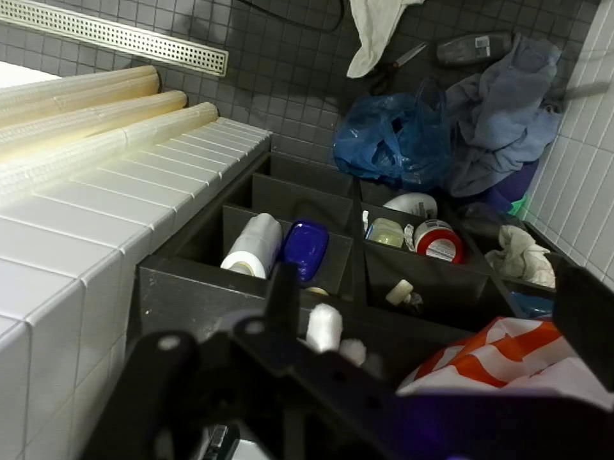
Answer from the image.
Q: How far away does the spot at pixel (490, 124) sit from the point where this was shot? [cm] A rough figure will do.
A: 132 centimeters
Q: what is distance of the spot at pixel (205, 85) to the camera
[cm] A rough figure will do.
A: 141 centimeters
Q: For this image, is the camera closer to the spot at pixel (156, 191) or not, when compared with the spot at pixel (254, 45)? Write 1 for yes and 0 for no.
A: 1
